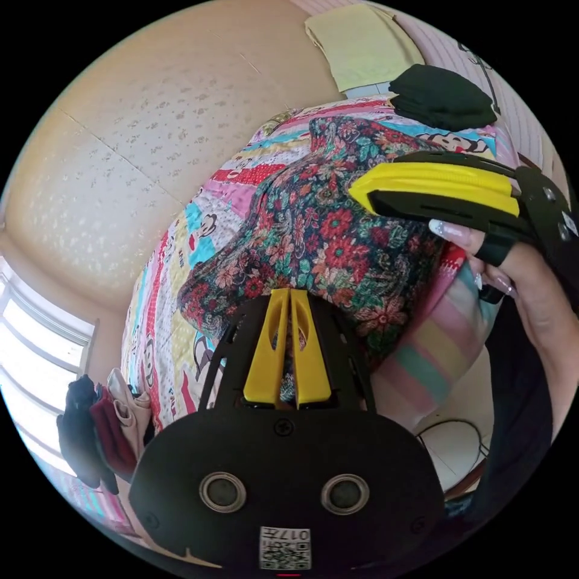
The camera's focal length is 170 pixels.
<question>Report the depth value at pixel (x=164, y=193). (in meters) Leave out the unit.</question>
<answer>1.067</answer>
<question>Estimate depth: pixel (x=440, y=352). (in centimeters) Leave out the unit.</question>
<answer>12.5</answer>
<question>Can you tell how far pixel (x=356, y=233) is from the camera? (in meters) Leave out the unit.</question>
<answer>0.154</answer>
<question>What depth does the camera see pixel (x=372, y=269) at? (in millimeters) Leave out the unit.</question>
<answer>144</answer>
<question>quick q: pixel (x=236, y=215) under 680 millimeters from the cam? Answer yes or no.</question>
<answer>yes</answer>
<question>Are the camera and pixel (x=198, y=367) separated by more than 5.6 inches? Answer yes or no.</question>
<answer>yes</answer>
